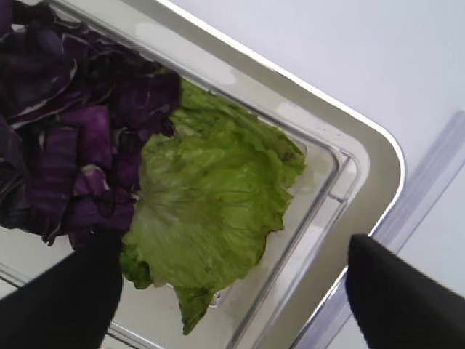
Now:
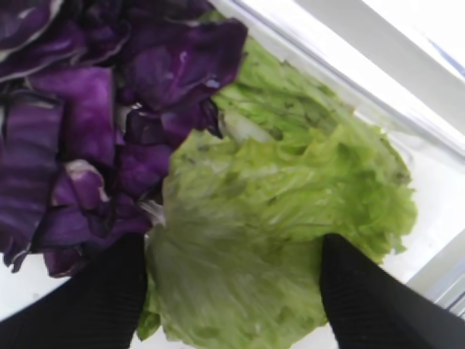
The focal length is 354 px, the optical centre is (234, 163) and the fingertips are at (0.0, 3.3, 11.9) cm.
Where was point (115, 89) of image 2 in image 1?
[110, 118]
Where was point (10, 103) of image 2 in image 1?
[48, 128]
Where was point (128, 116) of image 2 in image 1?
[120, 135]
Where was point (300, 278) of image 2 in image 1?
[237, 231]
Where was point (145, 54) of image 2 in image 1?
[125, 95]
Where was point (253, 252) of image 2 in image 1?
[198, 208]
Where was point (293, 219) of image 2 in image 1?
[222, 186]
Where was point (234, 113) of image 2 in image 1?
[181, 125]
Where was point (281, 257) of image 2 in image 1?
[221, 215]
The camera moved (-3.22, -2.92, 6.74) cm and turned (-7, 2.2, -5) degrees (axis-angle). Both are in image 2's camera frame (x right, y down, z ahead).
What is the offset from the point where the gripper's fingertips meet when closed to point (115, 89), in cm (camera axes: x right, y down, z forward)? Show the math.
Match in image 1: (110, 118)
Lens distortion: small
Corrected for the turn = (110, 118) rotated by (7, -2.2, 5) degrees = (98, 60)
Parallax in y = 60 − 89 = -29 px
Pixels from centre = 60 − 163 = -103 px
Depth = (focal length × move down − pixels from centre × move ahead) ÷ parallax = (354 × (-2.92) − (-103) × 6.74) ÷ (-29) = (-1033.68 − (-694.22)) ÷ (-29) = -339.46 ÷ (-29) = 11.7 cm
Right of the camera = (x − centre x) × depth ÷ focal length = (115 − 234) × 11.7 ÷ 354 = -3.9 cm
Down from the camera = (y − centre y) × depth ÷ focal length = (89 − 163) × 11.7 ÷ 354 = -2.4 cm
From the fingertips = (right, down, depth) − fingertips = (-3.9, -2.4, 11.7) − (0.0, 3.3, 11.9) = (-3.9, -5.7, -0.2) cm
Would closing now pinch that exact spot? no
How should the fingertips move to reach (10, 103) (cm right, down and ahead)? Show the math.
Match in image 1: (48, 128)
Lens distortion: small
Corrected for the turn = (48, 128) rotated by (7, -2.2, 5) degrees = (32, 65)
Parallax in y = 65 − 103 = -38 px
Pixels from centre = 65 − 163 = -98 px
Depth = (focal length × move down − pixels from centre × move ahead) ÷ parallax = (354 × (-2.92) − (-98) × 6.74) ÷ (-38) = (-1033.68 − (-660.52)) ÷ (-38) = -373.16 ÷ (-38) = 9.8 cm
Right of the camera = (x − centre x) × depth ÷ focal length = (10 − 234) × 9.8 ÷ 354 = -6.2 cm
Down from the camera = (y − centre y) × depth ÷ focal length = (103 − 163) × 9.8 ÷ 354 = -1.7 cm
From the fingertips = (right, down, depth) − fingertips = (-6.2, -1.7, 9.8) − (0.0, 3.3, 11.9) = (-6.2, -5.0, -2.1) cm
Would closing now pinch that exact spot? no
